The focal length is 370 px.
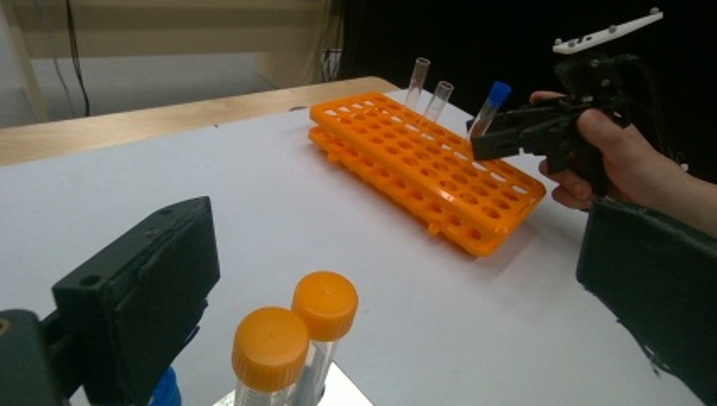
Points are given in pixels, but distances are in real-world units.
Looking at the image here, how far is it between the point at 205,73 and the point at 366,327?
2.224m

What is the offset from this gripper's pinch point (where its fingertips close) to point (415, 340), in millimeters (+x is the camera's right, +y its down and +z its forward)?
(30, 96, 148)

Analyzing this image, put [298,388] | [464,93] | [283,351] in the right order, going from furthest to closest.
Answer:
[464,93] → [298,388] → [283,351]

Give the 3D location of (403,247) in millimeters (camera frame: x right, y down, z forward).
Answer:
(41, 40, 333)

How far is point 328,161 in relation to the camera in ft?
1.372

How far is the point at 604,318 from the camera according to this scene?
31.5 centimetres

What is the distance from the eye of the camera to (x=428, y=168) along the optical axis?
1.170 ft

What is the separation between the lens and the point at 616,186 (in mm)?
331

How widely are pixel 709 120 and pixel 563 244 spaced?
2.447ft

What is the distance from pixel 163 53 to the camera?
1.433 m

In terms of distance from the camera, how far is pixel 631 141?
30.9cm

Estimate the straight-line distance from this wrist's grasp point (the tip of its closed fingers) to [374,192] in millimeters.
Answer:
278

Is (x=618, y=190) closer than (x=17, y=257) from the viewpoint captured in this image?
No

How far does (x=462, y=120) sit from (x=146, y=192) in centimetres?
45.7

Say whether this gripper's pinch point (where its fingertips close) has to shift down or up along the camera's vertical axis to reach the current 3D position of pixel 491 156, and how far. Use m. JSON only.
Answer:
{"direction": "up", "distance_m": 0.047}

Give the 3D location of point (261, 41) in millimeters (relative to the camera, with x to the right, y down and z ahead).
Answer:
(-444, -740, 1674)

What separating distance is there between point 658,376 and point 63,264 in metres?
0.441

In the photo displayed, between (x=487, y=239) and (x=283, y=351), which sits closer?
(x=283, y=351)

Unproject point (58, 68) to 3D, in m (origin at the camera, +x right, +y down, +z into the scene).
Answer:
(-1.007, -0.452, 1.222)

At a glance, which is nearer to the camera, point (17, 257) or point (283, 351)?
point (283, 351)

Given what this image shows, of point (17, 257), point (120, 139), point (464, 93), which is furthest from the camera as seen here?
point (464, 93)

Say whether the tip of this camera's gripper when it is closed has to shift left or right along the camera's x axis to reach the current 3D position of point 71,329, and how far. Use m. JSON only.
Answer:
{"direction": "left", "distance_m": 0.053}

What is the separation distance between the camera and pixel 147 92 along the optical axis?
1.793m

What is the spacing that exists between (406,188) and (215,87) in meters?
1.939

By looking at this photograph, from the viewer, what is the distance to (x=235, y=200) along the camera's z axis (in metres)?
0.335

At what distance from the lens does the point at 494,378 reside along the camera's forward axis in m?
0.250

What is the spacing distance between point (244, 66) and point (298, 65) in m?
0.549
